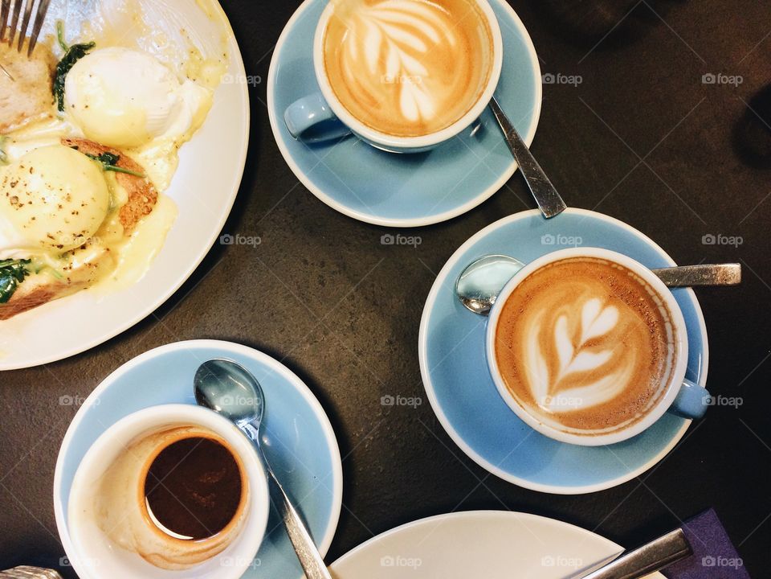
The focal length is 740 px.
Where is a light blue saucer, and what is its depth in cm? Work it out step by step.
Location: (476, 385)
Endpoints: (520, 214), (553, 491)
Size in the image = sqrt((553 - 520)**2 + (491 - 214)**2) = 279 px
True size ~ 13.7 cm
Depth = focal length * true size / size in the image = 740 * 13.7 / 279 = 36.3 cm
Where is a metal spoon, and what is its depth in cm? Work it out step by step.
Location: (506, 267)
Endpoints: (455, 284), (740, 274)
Size in the image = sqrt((740 - 455)**2 + (284 - 274)**2) = 285 px
True size ~ 14.0 cm
Depth = focal length * true size / size in the image = 740 * 14.0 / 285 = 36.4 cm
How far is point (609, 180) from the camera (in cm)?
40.8
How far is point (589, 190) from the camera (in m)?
0.408
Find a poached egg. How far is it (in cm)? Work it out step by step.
Location: (132, 98)
Endpoints: (66, 87), (207, 111)
Size in the image = sqrt((207 - 66)**2 + (111 - 87)**2) = 143 px
True size ~ 7.5 cm
Depth = focal length * true size / size in the image = 740 * 7.5 / 143 = 38.8 cm
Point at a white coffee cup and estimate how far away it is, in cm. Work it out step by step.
Location: (675, 383)
Endpoints: (495, 304), (707, 402)
Size in the image = sqrt((707 - 495)**2 + (402 - 304)**2) = 234 px
True size ~ 10.4 cm
Depth = focal length * true size / size in the image = 740 * 10.4 / 234 = 32.9 cm
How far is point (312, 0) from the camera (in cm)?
37.6
